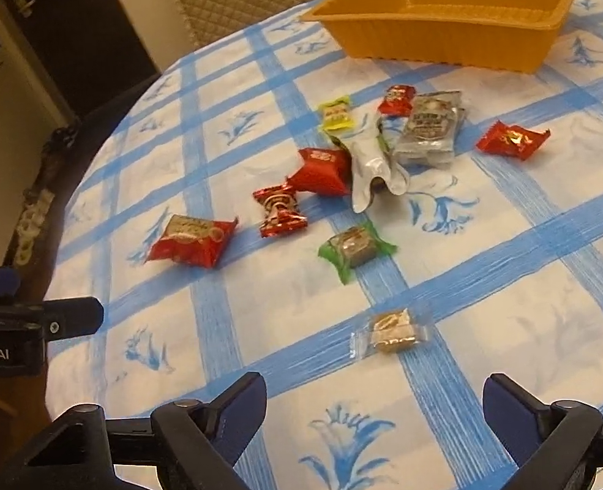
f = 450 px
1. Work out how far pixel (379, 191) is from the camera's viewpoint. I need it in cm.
Pixel (379, 191) sits about 33.1 centimeters away.
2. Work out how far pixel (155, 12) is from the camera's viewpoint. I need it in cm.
Pixel (155, 12) sits about 133.9 centimeters away.
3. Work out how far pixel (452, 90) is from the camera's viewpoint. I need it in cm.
Pixel (452, 90) sits about 35.1 centimeters away.
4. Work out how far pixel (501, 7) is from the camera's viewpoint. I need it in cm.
Pixel (501, 7) sits about 47.3 centimeters away.
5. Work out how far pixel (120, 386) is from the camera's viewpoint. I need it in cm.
Pixel (120, 386) sits about 30.5 centimeters away.
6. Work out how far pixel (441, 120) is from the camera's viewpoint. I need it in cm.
Pixel (441, 120) sits about 32.8 centimeters away.
